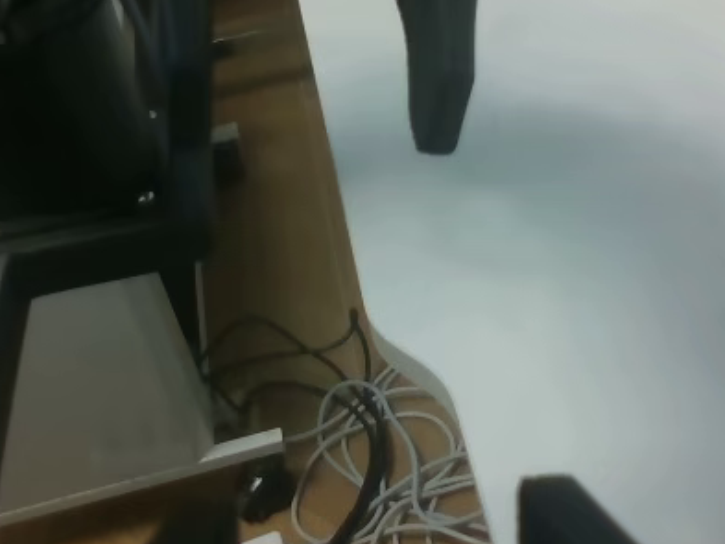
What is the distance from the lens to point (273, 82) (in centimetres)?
244.1

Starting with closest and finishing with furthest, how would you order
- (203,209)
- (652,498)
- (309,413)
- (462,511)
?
1. (652,498)
2. (203,209)
3. (462,511)
4. (309,413)

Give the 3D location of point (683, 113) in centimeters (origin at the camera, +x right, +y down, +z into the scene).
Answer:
(15.1, -7.5, 53.5)

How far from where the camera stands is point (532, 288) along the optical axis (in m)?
0.466

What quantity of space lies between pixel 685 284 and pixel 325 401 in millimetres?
1230

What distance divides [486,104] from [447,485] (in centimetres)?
99.6

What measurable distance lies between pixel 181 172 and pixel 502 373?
183 mm

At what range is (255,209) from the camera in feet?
6.891

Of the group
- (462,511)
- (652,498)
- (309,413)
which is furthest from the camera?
(309,413)

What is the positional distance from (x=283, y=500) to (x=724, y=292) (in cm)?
118.2

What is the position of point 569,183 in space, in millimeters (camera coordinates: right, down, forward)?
(94, -40, 514)

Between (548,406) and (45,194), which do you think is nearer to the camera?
(548,406)

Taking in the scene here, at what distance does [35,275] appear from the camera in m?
0.485

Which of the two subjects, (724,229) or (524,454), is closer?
(524,454)

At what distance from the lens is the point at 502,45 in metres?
0.619

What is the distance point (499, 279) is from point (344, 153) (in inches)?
5.27

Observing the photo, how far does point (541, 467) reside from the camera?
0.395 metres

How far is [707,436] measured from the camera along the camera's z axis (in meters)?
0.390

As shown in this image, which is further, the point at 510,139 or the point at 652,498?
the point at 510,139

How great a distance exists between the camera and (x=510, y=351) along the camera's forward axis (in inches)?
17.37

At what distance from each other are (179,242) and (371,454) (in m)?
1.115

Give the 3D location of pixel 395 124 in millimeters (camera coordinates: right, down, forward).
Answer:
(17, -76, 581)

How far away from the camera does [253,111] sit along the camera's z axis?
2.366m
